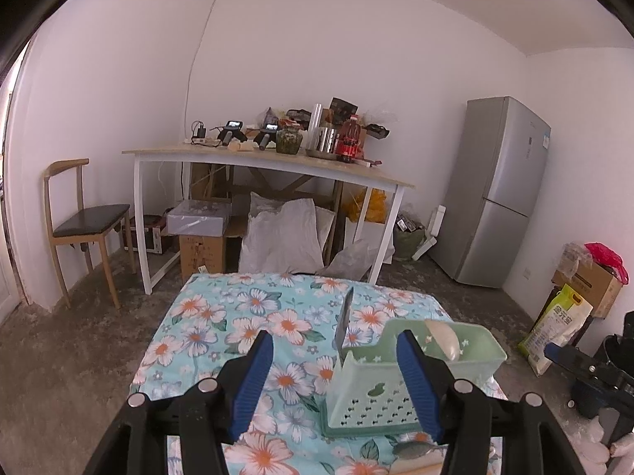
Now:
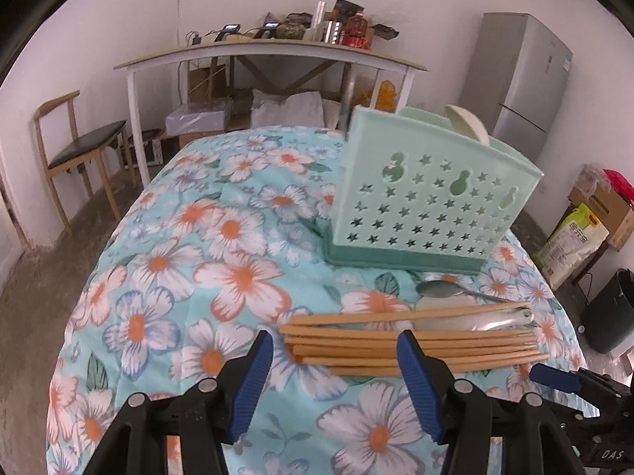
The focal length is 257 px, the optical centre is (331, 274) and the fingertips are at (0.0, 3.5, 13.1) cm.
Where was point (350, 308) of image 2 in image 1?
out of view
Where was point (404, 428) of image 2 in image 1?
out of view
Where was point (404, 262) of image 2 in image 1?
[384, 431]
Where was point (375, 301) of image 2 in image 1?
[360, 471]
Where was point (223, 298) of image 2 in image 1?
[248, 470]
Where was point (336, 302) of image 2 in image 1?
[331, 474]
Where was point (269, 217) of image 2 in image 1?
[276, 400]
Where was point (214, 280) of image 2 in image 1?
[240, 458]
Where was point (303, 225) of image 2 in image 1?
[303, 405]
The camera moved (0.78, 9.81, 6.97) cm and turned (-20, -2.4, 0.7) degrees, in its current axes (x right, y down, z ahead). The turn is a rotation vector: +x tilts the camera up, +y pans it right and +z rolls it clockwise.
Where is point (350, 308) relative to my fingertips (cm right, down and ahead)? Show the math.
Same point in image 1: out of view, so can't triangulate
Estimated depth ≈ 18.0 cm
Right of the camera = (x − centre x) × depth ÷ focal length = (350 − 331) × 18.0 ÷ 257 = 1.3 cm
Down from the camera = (y − centre y) × depth ÷ focal length = (308 − 274) × 18.0 ÷ 257 = 2.4 cm
From the fingertips = (right, down, depth) − fingertips = (1.3, 2.4, 18.0) − (0.0, 3.5, 13.1) = (1.3, -1.1, 4.9) cm
Between the fingers? no
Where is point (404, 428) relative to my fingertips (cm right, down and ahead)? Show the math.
Same point in image 1: out of view, so can't triangulate
Estimated depth ≈ 13.5 cm
Right of the camera ≈ 4.6 cm
Down from the camera ≈ 9.6 cm
From the fingertips = (right, down, depth) − fingertips = (4.6, 9.6, 13.5) − (0.0, 3.5, 13.1) = (4.6, 6.1, 0.4) cm
Between the fingers? no
